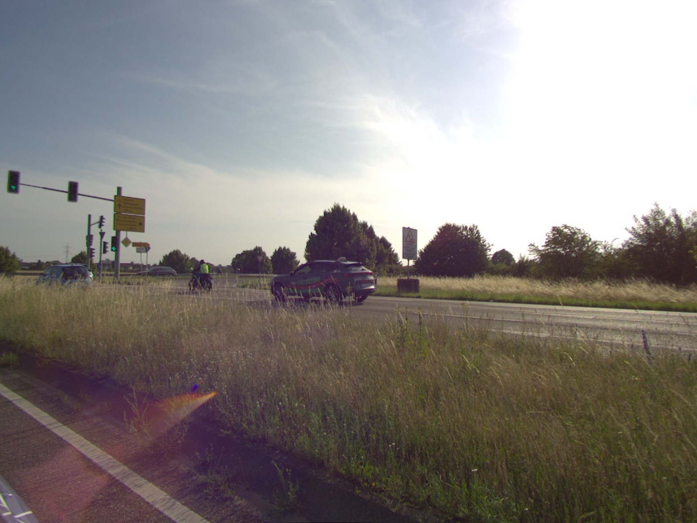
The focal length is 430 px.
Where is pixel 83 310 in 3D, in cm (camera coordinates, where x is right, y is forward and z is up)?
(-630, 1011, -113)

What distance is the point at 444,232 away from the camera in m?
63.1

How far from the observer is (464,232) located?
63.1 meters

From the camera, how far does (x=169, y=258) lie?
7498cm

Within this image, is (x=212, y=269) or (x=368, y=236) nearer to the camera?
(x=212, y=269)

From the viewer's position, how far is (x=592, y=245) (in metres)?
34.9

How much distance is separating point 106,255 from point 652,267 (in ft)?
156

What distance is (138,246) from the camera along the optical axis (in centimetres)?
3299

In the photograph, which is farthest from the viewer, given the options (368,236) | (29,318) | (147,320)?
(368,236)

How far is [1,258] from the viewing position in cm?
6547

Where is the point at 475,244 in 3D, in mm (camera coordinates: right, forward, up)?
(17735, 61449, 2364)

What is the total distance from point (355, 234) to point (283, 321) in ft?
109

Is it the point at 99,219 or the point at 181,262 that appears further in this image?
the point at 181,262

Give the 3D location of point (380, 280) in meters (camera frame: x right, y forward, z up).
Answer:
(1.10, 15.00, -0.64)

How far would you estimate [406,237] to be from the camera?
22728 millimetres

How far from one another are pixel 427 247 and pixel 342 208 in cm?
2400

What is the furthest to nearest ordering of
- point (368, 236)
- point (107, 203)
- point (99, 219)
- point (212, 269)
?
point (368, 236)
point (99, 219)
point (107, 203)
point (212, 269)

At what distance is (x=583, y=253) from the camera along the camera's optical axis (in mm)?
34512

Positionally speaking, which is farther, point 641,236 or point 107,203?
point 641,236

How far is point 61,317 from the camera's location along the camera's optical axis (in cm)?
874

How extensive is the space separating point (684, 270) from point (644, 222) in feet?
19.7

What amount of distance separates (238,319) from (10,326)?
4343 mm

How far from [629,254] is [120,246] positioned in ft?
136
